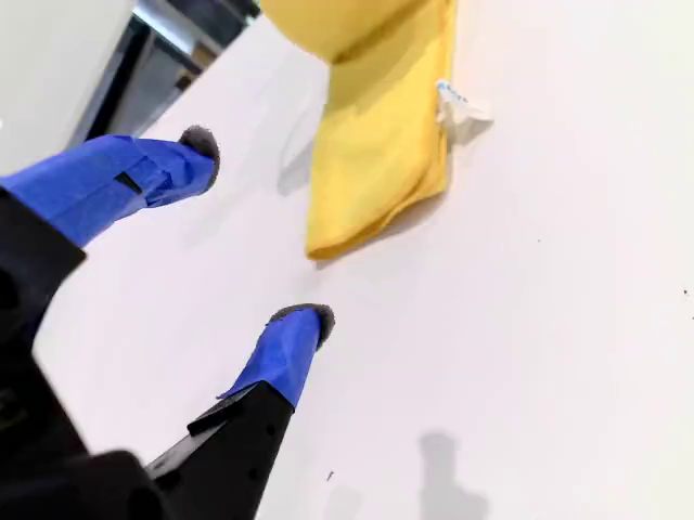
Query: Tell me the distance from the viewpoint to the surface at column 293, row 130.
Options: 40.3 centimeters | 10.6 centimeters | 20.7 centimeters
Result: 40.3 centimeters
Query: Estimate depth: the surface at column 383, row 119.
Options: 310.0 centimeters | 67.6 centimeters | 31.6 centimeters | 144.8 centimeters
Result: 31.6 centimeters
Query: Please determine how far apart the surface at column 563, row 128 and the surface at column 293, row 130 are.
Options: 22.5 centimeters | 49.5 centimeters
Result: 22.5 centimeters
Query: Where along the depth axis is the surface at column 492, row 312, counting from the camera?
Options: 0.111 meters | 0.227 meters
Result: 0.227 meters
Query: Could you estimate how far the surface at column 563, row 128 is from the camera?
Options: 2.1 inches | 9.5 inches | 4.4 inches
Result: 9.5 inches
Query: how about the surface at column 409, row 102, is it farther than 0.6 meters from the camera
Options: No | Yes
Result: No
